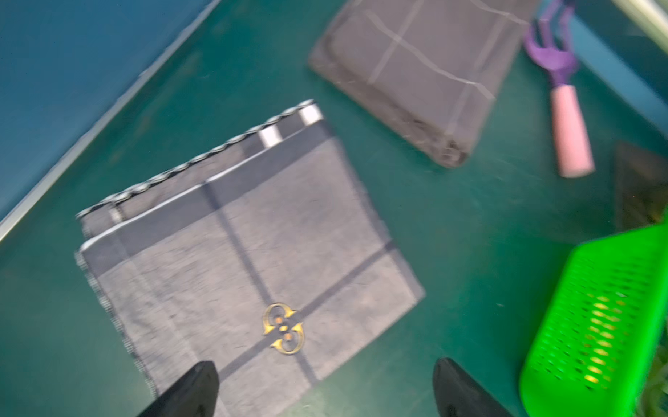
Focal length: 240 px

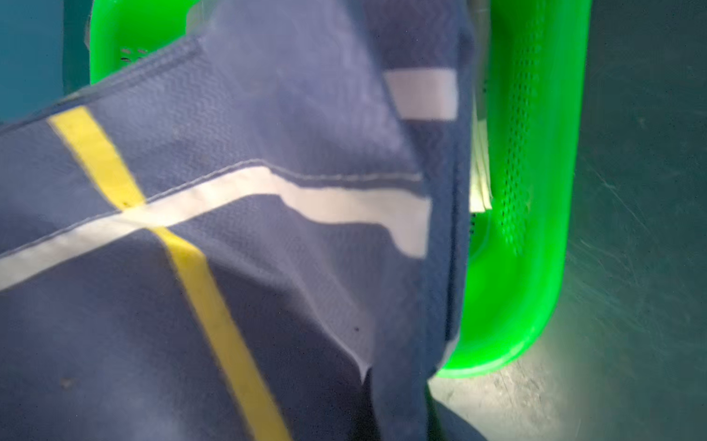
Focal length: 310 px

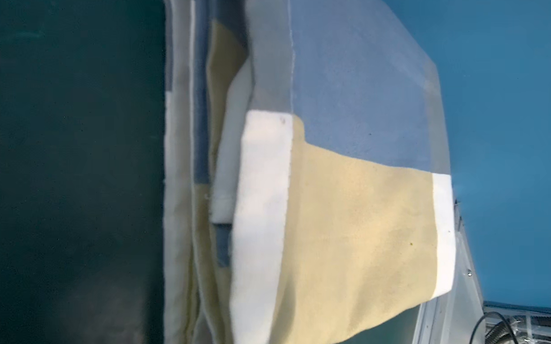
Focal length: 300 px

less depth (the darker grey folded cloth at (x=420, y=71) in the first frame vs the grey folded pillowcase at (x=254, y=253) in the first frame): the grey folded pillowcase
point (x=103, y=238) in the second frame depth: 0.113m
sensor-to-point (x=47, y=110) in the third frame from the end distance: 0.178m
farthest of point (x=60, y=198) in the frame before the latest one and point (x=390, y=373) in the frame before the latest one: point (x=60, y=198) in the frame before the latest one
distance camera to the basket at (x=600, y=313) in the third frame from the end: 0.212m
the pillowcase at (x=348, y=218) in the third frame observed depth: 0.146m
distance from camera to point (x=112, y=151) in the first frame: 0.190m
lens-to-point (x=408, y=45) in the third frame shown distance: 0.202m
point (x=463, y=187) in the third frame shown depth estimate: 0.320m
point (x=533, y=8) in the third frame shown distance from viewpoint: 0.189m
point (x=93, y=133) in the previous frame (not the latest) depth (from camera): 0.104m
